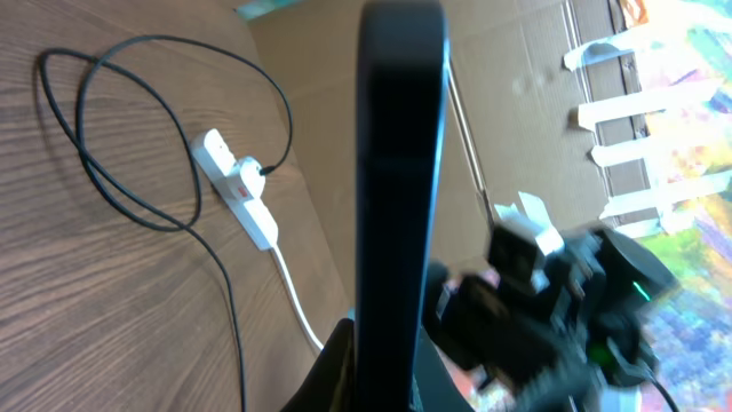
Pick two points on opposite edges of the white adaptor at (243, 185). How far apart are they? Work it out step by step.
Physical size ~ 6.3 cm
Edges: (225, 199), (260, 174)
Size in the image = sqrt((260 - 225)**2 + (199 - 174)**2) = 43 px
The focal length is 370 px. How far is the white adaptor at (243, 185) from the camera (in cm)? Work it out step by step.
Depth = focal length * physical size / size in the image = 370 * 6.3 / 43 = 54.2 cm
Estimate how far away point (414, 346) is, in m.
0.060
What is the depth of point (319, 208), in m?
1.007
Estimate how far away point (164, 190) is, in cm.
41.9
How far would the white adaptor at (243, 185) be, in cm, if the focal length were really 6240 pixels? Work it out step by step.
Depth = focal length * physical size / size in the image = 6240 * 6.3 / 43 = 914.2 cm
